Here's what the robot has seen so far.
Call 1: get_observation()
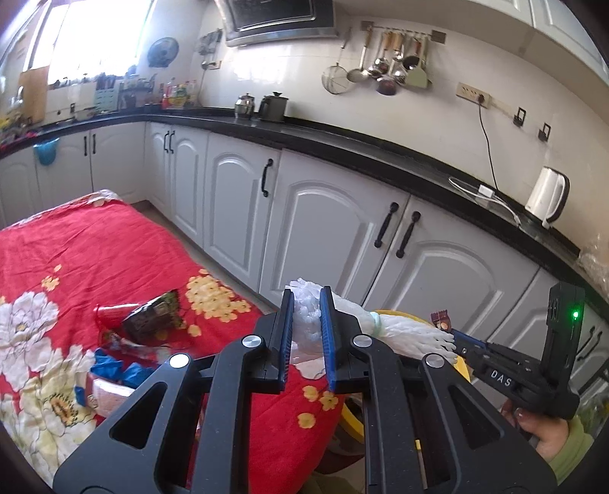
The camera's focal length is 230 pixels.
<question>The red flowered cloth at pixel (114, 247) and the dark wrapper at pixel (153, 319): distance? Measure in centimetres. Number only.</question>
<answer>21.5</answer>
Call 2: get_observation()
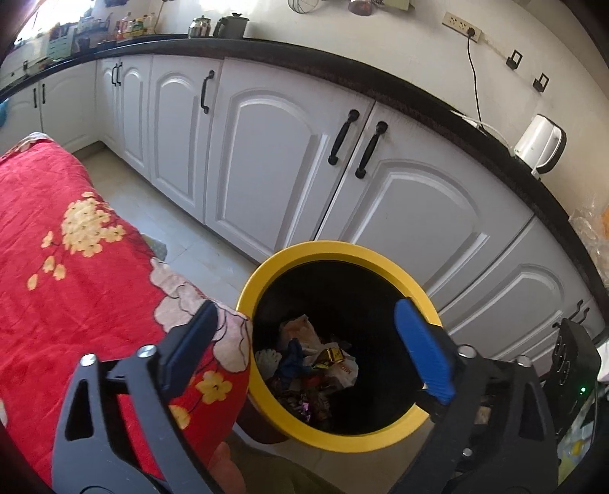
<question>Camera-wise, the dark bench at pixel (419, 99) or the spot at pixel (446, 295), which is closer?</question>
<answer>dark bench at pixel (419, 99)</answer>
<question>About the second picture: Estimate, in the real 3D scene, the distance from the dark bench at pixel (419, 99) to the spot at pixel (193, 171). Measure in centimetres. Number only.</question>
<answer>69.0</answer>
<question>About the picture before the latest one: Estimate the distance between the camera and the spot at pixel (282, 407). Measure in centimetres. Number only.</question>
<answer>18.4</answer>
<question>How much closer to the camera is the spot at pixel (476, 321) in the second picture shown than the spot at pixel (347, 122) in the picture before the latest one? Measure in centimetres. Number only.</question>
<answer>58.0</answer>
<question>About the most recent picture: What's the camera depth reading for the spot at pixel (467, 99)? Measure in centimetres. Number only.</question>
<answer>60.8</answer>
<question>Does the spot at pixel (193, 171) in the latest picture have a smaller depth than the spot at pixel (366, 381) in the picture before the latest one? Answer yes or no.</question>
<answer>No</answer>
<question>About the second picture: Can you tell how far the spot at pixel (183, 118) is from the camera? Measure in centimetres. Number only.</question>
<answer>59.5</answer>
